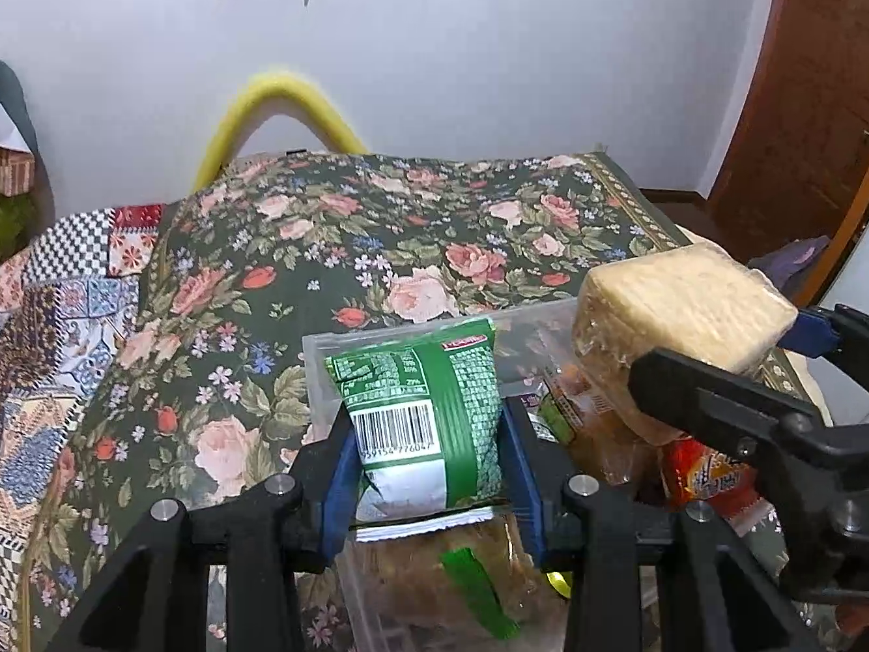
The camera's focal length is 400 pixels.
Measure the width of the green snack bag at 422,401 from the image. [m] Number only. 0.040
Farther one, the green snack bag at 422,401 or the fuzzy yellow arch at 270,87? fuzzy yellow arch
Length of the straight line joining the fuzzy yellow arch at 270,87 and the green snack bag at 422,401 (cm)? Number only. 120.5
